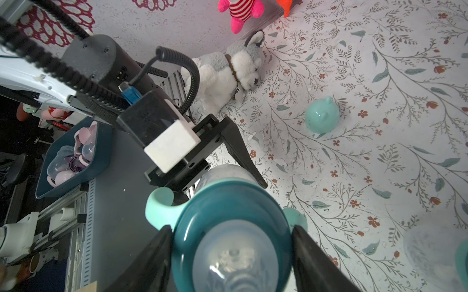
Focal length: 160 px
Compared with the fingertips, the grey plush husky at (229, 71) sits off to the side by 0.4 inches to the left.
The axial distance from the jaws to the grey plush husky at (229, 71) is 15.7 inches.
